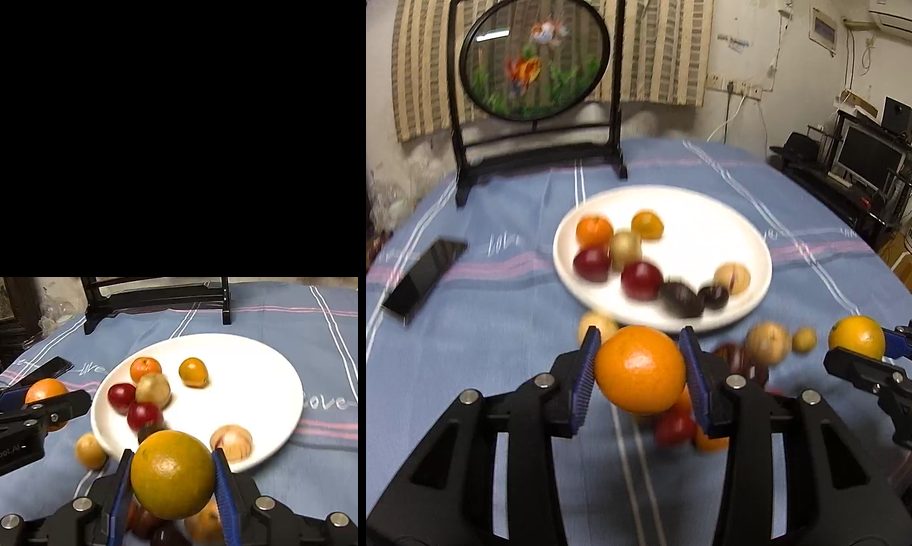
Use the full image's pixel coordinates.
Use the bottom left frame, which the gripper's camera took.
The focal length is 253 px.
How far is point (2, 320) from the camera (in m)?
1.48
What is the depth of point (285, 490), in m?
0.20
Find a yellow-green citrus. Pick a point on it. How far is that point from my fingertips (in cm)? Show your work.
Where the fingertips would meet: pixel (177, 461), depth ≈ 12.9 cm
Yellow-green citrus: pixel (172, 479), depth ≈ 9.0 cm
Forward = object depth − fingertip depth = 9.0 − 12.9 = -3.9 cm
Right of the fingertips ≈ -0.2 cm
Down from the fingertips ≈ -0.4 cm
Straight-line distance = √(forward² + right² + down²) = √((-3.9)² + (-0.2)² + (-0.4)²) = 3.9 cm
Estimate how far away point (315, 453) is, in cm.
22.5
